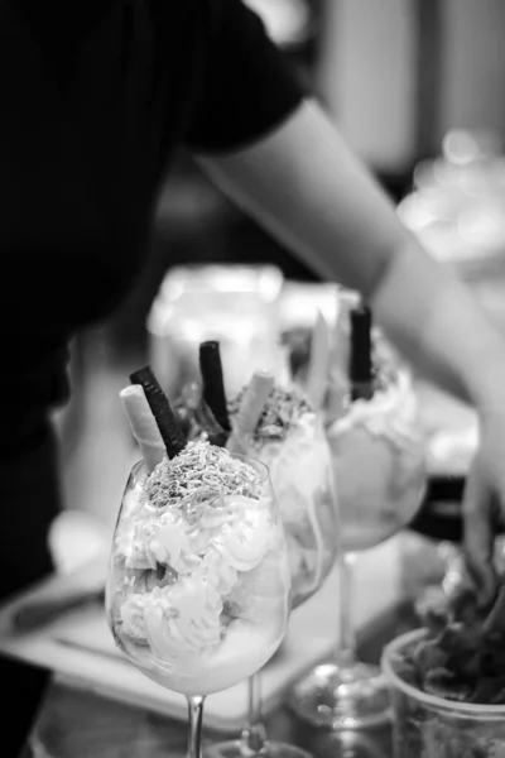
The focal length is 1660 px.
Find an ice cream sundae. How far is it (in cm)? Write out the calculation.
Location: (196, 559)
Edge pixels: (148, 369), (213, 690)
Apparent span = sqrt((213 - 148)^2 + (690 - 369)^2) = 328 px
Actual span: about 16.6 cm
Depth = focal length * actual span / apparent span = 1660 * 16.6 / 328 = 84.0 cm
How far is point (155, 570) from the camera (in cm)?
83.8
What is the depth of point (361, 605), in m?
1.157
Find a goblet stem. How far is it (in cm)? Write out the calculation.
Location: (346, 613)
Edge pixels: (346, 553), (346, 666)
Apparent span = 666 - 553 = 113 px
Actual span: about 7.3 cm
Depth = focal length * actual span / apparent span = 1660 * 7.3 / 113 = 107.2 cm
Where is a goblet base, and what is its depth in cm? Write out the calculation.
Location: (342, 696)
Edge pixels: (288, 696), (389, 699)
Apparent span = sqrt((389 - 288)^2 + (699 - 696)^2) = 101 px
Actual span: about 6.3 cm
Depth = focal length * actual span / apparent span = 1660 * 6.3 / 101 = 103.5 cm
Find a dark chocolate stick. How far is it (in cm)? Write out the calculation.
Location: (361, 354)
Edge pixels: (360, 305), (361, 398)
Apparent span = sqrt((361 - 360)^2 + (398 - 305)^2) = 93 px
Actual span: about 5.8 cm
Depth = focal length * actual span / apparent span = 1660 * 5.8 / 93 = 103.5 cm
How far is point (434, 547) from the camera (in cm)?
123.0
